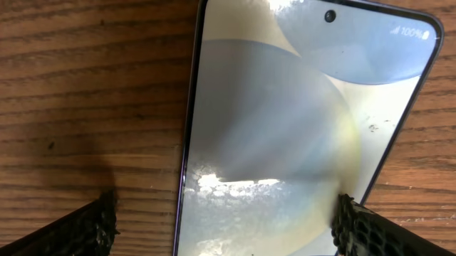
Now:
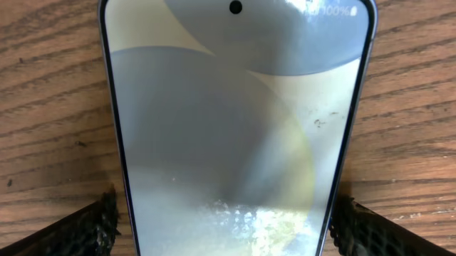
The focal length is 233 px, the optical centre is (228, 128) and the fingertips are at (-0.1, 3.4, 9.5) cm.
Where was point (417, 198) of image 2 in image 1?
[424, 205]
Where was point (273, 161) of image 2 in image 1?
[327, 158]
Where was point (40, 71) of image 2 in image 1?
[118, 37]
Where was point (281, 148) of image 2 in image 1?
[337, 146]
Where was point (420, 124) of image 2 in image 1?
[443, 141]
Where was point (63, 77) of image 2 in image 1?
[140, 46]
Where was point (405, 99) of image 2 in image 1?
[437, 118]
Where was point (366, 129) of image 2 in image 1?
[401, 139]
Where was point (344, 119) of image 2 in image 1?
[394, 127]
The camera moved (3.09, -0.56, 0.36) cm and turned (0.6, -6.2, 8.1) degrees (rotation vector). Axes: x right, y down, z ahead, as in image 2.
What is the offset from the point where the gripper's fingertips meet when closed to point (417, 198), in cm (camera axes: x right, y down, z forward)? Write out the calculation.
Same point in image 1: (424, 205)
Lens distortion: small
With the camera's turn undone = (424, 205) rotated by (-0.6, 6.2, -8.1) degrees = (483, 183)
Disparity in x = 483 - 417 = 66 px
Pixels from centre = 483 - 228 = 255 px
Depth = (focal length * move right - pixels from centre * move ahead) / disparity = (233 * 3.09 - 255 * 0.36) / 66 = (719.97 - 91.8) / 66 = 628.17 / 66 = 9.5 cm
Right of the camera = (x - centre x) * depth / focal length = (417 - 228) * 9.5 / 233 = 7.7 cm
Down from the camera = (y - centre y) * depth / focal length = (198 - 128) * 9.5 / 233 = 2.9 cm
From the fingertips = (right, down, depth) - fingertips = (7.7, 2.9, 9.5) - (-0.1, 3.4, 9.5) = (7.8, -0.5, 0.0) cm
Is that point where the fingertips would close? no
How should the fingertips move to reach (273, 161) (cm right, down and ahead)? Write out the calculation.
Same point in image 1: (327, 158)
Lens distortion: small
With the camera's turn undone = (327, 158) rotated by (-0.6, 6.2, -8.1) degrees = (362, 145)
Disparity in x = 362 - 273 = 89 px
Pixels from centre = 362 - 228 = 134 px
Depth = (focal length * move right - pixels from centre * move ahead) / disparity = (233 * 3.09 - 134 * 0.36) / 89 = (719.97 - 48.24) / 89 = 671.73 / 89 = 7.5 cm
Right of the camera = (x - centre x) * depth / focal length = (273 - 228) * 7.5 / 233 = 1.4 cm
Down from the camera = (y - centre y) * depth / focal length = (161 - 128) * 7.5 / 233 = 1.1 cm
From the fingertips = (right, down, depth) - fingertips = (1.4, 1.1, 7.5) - (-0.1, 3.4, 9.5) = (1.5, -2.3, -2.0) cm
Is that point where the fingertips would close? no
